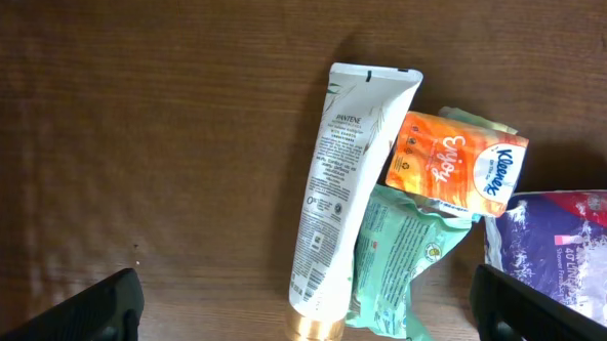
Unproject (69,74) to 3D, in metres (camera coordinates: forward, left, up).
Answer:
(0.282, 0.199, 0.082)

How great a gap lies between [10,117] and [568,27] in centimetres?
46.4

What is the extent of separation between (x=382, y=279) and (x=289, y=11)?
21.6 cm

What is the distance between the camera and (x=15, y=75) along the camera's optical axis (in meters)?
0.28

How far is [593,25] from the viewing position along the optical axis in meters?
0.25

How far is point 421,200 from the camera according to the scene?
0.24m

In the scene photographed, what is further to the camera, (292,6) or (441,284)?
(441,284)

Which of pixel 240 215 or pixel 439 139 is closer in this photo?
pixel 439 139

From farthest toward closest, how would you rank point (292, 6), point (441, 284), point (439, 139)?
1. point (441, 284)
2. point (292, 6)
3. point (439, 139)

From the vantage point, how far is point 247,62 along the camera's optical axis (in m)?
0.27

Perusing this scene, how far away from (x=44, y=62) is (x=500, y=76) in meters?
0.38

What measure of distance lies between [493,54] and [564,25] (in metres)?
0.06

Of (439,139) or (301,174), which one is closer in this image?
(439,139)

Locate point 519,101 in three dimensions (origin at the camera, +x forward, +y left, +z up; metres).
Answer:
(0.259, -0.171, 0.054)

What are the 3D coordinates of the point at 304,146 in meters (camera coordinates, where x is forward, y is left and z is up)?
(0.276, 0.000, 0.019)

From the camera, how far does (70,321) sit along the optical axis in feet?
0.22

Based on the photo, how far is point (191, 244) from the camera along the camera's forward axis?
294mm

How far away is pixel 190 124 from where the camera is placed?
28.0cm

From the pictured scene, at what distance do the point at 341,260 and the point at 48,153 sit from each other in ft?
0.88

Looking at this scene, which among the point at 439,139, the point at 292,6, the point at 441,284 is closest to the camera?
the point at 439,139

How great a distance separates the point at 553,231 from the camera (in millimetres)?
214

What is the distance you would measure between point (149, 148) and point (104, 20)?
0.364ft

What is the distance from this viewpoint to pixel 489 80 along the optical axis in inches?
10.16
